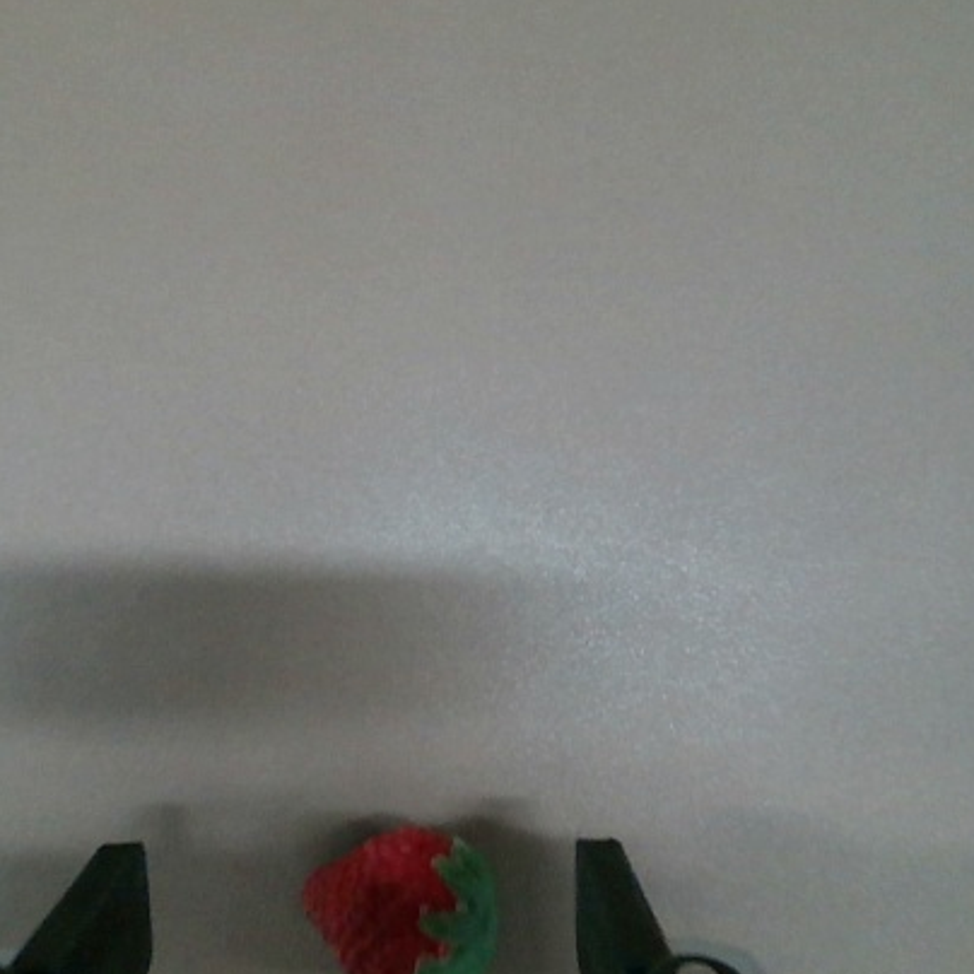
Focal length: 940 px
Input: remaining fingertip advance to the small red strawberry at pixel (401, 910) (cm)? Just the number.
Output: 0.6
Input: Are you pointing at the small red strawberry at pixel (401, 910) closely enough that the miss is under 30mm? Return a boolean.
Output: True
